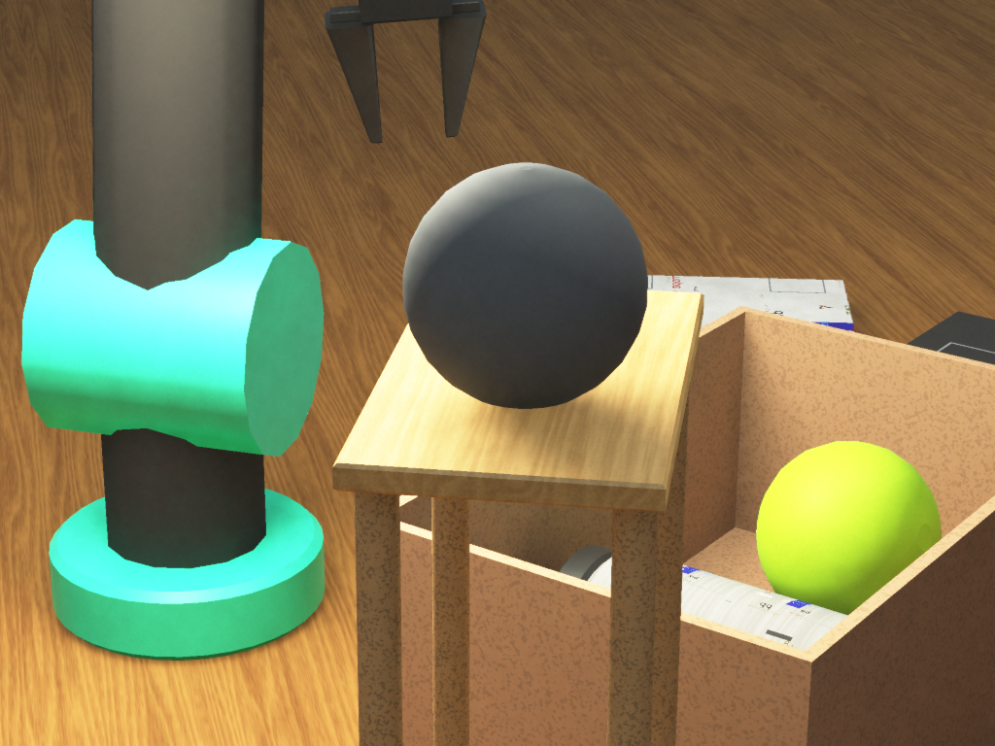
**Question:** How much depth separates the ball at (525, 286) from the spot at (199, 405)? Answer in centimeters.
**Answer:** 41.8

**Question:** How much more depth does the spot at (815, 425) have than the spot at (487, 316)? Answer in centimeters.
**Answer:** 53.3

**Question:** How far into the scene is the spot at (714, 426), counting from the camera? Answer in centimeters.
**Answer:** 113.7

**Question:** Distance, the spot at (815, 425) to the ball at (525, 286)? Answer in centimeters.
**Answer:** 55.8

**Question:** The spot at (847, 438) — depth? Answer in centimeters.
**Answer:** 112.5

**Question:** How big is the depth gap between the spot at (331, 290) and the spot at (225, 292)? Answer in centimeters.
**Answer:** 50.6

